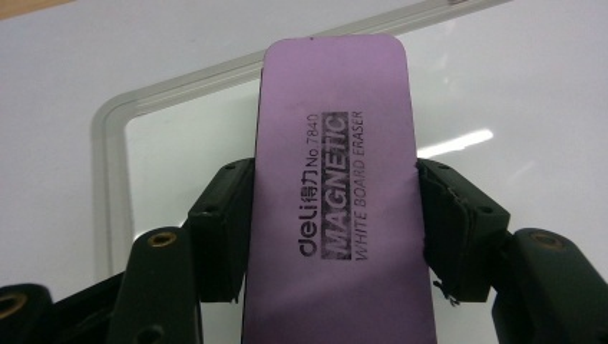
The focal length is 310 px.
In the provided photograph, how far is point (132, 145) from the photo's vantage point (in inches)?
6.27

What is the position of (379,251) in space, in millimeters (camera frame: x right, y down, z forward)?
(19, 20, 79)

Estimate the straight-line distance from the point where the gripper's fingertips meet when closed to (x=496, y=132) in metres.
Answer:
0.089

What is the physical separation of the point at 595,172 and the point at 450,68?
78 millimetres

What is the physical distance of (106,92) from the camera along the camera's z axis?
0.188 m

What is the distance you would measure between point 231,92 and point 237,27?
0.060 meters

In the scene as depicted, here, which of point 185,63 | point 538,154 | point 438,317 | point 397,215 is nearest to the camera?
point 397,215

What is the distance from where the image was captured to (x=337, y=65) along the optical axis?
0.098 meters

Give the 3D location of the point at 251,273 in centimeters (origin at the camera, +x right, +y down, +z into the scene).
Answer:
(-1.3, 2.6, 8.0)

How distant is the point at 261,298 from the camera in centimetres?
7.7

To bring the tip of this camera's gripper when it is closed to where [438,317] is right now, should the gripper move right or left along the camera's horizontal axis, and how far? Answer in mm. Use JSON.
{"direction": "right", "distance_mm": 41}

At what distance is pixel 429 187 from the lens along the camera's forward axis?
0.079 metres

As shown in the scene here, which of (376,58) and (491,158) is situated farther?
(491,158)

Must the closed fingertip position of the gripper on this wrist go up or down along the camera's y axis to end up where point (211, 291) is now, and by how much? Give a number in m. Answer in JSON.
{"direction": "down", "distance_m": 0.021}

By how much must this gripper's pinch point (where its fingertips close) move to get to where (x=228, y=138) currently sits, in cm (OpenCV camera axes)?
(-4.7, -2.4, 4.2)

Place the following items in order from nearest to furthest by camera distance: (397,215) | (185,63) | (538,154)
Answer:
(397,215) < (538,154) < (185,63)

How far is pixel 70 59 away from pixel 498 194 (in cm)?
26.1

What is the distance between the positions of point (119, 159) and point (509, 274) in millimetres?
165

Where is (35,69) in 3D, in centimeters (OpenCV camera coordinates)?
(-17.7, -6.8, 20.3)

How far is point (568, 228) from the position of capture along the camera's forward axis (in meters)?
0.124

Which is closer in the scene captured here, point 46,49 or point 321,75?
point 321,75

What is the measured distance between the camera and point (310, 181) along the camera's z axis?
0.086 m

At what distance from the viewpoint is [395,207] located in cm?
8.2

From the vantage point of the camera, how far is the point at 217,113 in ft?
0.531

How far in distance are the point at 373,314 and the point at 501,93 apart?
132 millimetres

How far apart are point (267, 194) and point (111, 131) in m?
0.123

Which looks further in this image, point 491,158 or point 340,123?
point 491,158
